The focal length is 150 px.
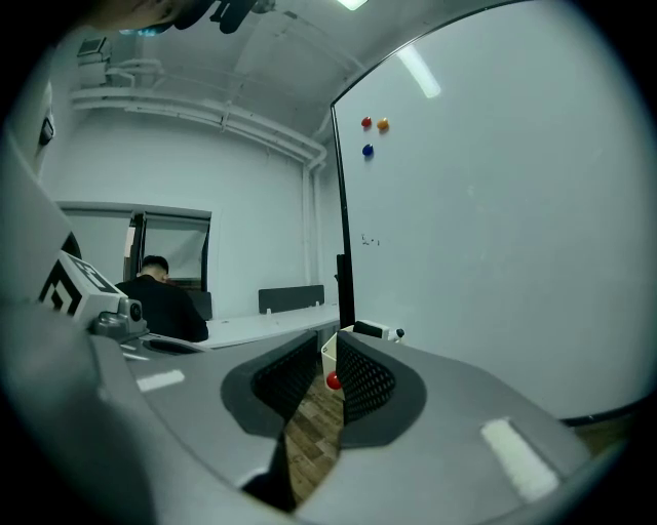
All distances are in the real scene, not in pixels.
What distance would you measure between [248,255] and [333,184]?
1.447m

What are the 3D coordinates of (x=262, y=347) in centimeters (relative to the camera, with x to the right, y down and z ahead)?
(-3.4, 4.4, 6.9)

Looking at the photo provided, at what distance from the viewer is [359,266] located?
33.5 cm

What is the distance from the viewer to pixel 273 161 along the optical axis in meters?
1.821

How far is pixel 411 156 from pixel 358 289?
29.1 centimetres

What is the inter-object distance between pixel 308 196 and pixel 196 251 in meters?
1.562

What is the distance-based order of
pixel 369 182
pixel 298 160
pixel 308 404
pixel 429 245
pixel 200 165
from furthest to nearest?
1. pixel 298 160
2. pixel 200 165
3. pixel 308 404
4. pixel 369 182
5. pixel 429 245

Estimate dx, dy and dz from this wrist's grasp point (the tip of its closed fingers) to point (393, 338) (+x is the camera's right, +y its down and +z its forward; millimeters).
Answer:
(117, 81, 131)

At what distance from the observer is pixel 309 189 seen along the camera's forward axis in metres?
2.118

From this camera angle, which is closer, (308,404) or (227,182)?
(308,404)

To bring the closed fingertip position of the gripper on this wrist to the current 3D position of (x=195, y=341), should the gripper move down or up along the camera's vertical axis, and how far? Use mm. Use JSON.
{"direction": "down", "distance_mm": 412}

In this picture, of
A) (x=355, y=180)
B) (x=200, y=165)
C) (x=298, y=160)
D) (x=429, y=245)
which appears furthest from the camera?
(x=298, y=160)

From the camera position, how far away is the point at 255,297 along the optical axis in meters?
1.494

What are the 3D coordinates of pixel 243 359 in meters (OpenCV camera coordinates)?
(-0.036, 0.042, 0.054)

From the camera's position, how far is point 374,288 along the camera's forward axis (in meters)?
0.304

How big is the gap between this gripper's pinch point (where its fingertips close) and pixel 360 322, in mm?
148

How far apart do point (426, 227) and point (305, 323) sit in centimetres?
113.7

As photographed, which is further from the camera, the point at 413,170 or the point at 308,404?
the point at 308,404

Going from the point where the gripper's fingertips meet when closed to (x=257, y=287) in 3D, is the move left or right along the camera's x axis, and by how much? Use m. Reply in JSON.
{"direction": "left", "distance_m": 0.739}

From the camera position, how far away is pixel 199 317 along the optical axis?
2.342 feet

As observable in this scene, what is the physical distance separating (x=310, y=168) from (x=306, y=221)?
0.835 meters

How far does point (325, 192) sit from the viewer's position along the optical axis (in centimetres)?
212.9

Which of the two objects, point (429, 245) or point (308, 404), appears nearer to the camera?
point (429, 245)

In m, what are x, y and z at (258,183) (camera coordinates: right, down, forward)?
(-0.850, -0.932, 1.665)

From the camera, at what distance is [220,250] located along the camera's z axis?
1342 millimetres

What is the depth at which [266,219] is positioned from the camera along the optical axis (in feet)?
5.541

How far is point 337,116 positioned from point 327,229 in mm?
1657
